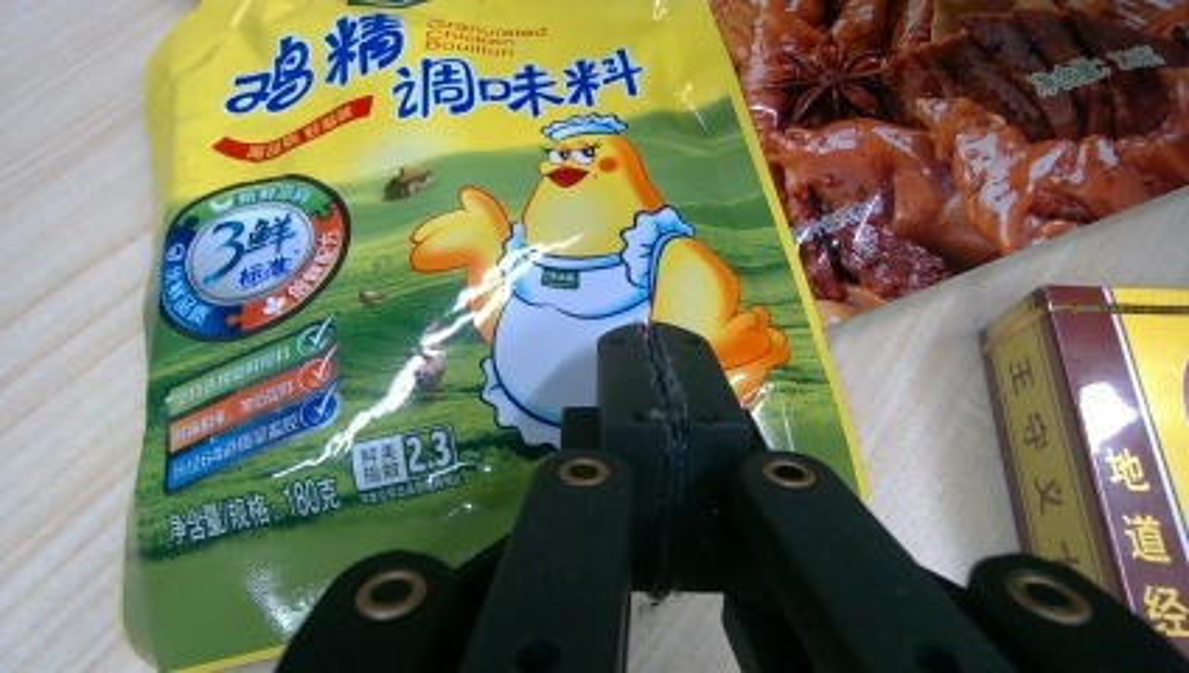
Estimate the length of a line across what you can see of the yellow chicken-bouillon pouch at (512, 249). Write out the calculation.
Physical span: about 13.6 cm
Edges: (149, 353), (767, 178)
Span in pixels = sqrt((767 - 149)^2 + (353 - 178)^2) = 642 px
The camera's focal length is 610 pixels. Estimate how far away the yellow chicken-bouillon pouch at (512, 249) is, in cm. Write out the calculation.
Distance from the camera = focal length * physical span / span in pixels = 610 * 13.6 / 642 = 12.9 cm
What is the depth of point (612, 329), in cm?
11.6
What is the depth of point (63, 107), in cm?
17.4
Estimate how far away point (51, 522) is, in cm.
12.8
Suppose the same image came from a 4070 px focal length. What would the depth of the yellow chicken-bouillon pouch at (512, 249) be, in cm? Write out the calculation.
Distance from the camera = focal length * physical span / span in pixels = 4070 * 13.6 / 642 = 86.2 cm
